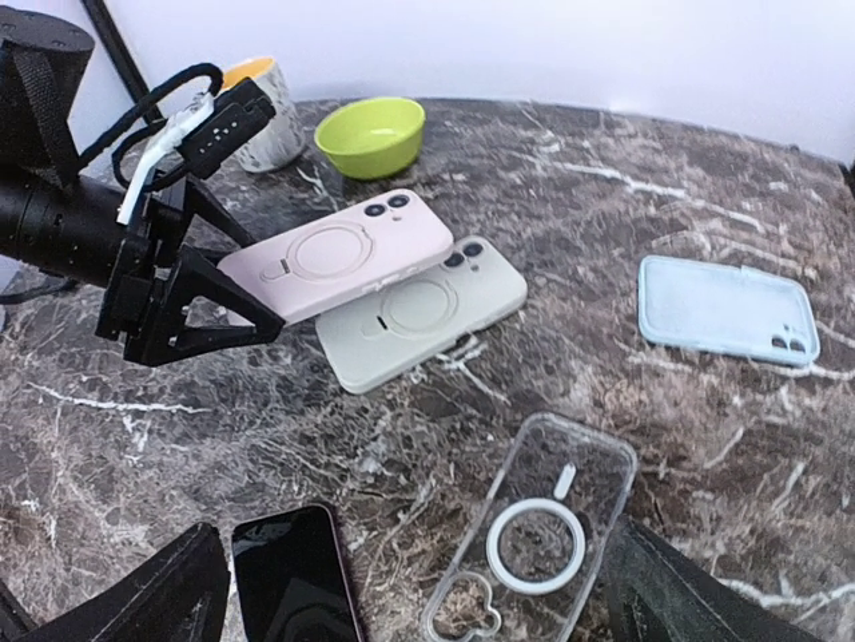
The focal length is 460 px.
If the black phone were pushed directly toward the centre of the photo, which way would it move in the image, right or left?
right
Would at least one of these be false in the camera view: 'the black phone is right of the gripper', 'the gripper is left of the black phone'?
yes
